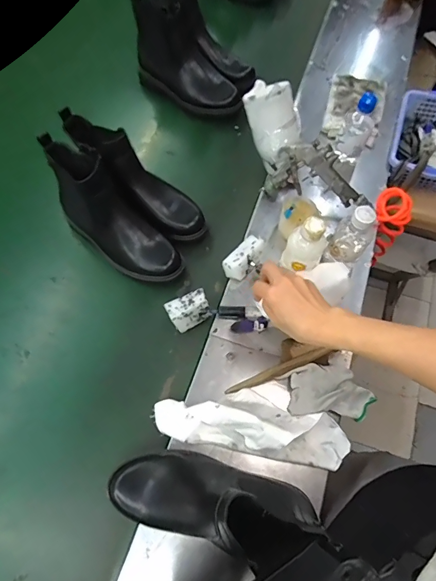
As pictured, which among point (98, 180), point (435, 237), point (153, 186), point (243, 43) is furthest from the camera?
point (243, 43)

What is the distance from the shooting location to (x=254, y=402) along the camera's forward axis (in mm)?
546

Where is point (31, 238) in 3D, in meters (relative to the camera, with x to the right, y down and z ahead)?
(-0.362, -0.100, 0.742)

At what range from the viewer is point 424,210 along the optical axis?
768 millimetres

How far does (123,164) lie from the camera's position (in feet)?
2.111

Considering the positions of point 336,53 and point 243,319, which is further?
point 336,53

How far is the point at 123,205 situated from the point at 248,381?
357 millimetres

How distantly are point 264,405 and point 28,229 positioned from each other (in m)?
0.566

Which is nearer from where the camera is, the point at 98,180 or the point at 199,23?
the point at 98,180

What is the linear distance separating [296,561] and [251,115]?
66.4 cm

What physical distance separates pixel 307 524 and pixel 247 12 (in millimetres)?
1300

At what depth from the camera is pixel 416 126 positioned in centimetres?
84.6

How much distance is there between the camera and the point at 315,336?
0.444 meters

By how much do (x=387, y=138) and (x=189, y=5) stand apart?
502 mm

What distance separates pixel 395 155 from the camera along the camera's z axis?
0.780m

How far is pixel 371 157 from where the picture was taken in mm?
787

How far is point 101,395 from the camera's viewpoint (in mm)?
629

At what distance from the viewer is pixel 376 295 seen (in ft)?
5.002

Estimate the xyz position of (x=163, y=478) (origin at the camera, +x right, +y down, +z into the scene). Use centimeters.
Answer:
(-7.0, 24.2, 47.4)

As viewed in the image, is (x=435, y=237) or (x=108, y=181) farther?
(x=435, y=237)

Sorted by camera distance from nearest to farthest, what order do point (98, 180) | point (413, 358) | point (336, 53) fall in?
1. point (413, 358)
2. point (98, 180)
3. point (336, 53)

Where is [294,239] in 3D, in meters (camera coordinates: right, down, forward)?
(0.119, -0.079, 0.581)

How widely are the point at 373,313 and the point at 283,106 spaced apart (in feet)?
3.572
